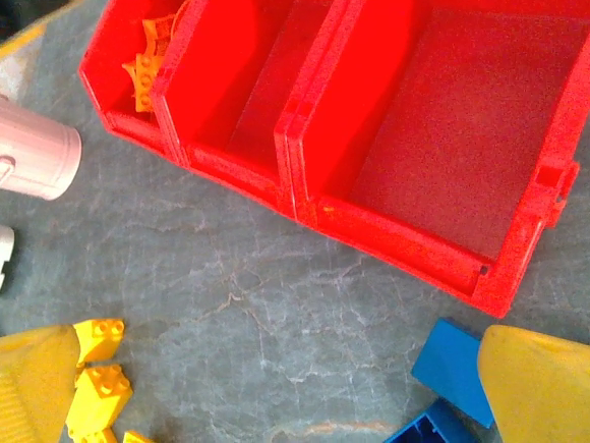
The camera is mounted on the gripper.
Input: To slide the yellow brick at (99,335) away from the blue lego at (445,367), which way do I push it, right or left, from the camera's view? Return JSON.
Output: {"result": "left"}
Input: Interpolating halfway from the blue lego at (445,367) toward the yellow brick at (99,335), is the new point to the right or left of where you started? Return JSON.
Output: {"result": "left"}
